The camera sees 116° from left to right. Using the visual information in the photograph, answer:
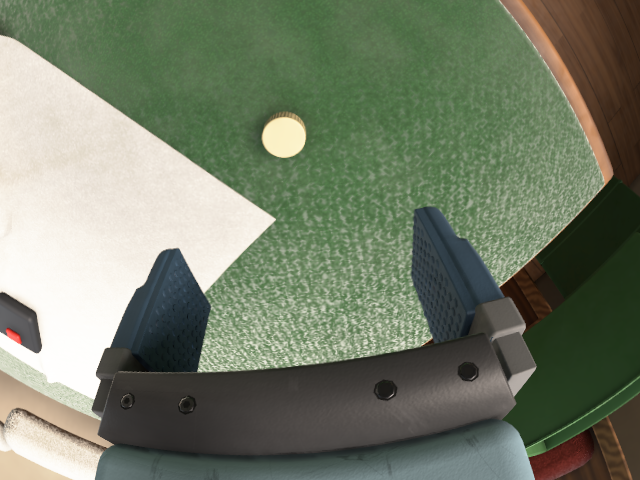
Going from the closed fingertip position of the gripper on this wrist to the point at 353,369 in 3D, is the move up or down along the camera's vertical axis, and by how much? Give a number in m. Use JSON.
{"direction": "down", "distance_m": 0.017}

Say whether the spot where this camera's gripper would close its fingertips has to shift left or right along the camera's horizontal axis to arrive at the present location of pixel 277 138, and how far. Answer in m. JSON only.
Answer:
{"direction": "left", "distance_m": 0.022}

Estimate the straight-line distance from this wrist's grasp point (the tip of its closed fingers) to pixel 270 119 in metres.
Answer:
0.132

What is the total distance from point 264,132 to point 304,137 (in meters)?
0.029

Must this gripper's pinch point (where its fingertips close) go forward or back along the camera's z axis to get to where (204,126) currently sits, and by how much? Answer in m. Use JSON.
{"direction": "forward", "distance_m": 0.092}

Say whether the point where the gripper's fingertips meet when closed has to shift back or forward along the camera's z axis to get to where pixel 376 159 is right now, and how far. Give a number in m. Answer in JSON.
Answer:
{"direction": "forward", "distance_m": 0.119}

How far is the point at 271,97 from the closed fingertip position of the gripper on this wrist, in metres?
0.144

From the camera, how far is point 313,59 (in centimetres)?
19.8

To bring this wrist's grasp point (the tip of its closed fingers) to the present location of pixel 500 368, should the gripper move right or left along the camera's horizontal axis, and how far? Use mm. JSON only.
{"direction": "right", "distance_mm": 46}

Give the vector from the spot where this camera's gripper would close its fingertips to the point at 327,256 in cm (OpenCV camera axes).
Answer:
(1.6, 0.6, 18.1)

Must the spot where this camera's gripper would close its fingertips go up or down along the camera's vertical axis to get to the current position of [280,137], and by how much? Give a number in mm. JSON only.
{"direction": "up", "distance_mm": 84}

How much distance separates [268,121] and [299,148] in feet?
0.100

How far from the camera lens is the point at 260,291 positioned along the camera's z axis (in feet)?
1.108

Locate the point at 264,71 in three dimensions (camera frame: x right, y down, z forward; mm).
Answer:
(-40, -120, 201)

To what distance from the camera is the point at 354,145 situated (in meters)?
0.242

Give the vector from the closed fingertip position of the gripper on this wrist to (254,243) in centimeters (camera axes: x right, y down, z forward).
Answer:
(-5.4, -0.7, 16.6)

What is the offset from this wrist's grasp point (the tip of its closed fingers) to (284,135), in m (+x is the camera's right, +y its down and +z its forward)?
(-0.017, -0.085, 0.087)

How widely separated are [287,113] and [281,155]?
32mm

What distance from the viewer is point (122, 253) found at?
11.54 inches

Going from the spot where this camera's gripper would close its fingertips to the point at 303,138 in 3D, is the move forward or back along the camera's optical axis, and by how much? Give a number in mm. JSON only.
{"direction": "forward", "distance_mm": 89}
